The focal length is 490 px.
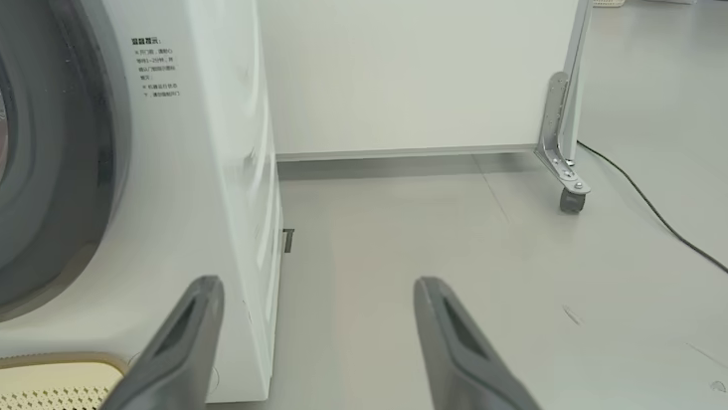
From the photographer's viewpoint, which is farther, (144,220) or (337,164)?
(337,164)

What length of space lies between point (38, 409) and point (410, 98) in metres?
0.81

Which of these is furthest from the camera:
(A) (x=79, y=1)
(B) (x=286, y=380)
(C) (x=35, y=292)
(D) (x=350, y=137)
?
(D) (x=350, y=137)

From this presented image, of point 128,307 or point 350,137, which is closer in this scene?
point 128,307

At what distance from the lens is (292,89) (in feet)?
3.17

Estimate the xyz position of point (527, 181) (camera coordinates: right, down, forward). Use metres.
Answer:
(0.340, -0.048, 1.096)

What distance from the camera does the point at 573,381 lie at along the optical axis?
0.65m

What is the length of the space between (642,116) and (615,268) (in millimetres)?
706

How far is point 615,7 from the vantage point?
2524 mm

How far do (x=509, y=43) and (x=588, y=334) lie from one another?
53.3cm

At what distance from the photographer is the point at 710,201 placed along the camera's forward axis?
1029mm

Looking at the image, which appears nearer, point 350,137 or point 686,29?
point 350,137

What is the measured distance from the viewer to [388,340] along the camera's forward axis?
691 millimetres

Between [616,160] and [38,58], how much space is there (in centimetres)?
115.7

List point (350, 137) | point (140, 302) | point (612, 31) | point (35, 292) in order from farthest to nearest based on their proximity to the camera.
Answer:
point (612, 31) → point (350, 137) → point (140, 302) → point (35, 292)

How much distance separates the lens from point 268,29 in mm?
898

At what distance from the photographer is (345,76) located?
96.2 cm

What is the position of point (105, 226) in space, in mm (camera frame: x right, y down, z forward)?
(-199, 15, 359)

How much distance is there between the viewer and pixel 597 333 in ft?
2.37

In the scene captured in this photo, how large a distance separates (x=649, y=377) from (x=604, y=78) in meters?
1.22

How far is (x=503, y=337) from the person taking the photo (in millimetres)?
706

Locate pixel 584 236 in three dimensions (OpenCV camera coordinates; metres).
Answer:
(0.388, 0.057, 0.929)

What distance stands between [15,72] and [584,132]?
4.132 feet
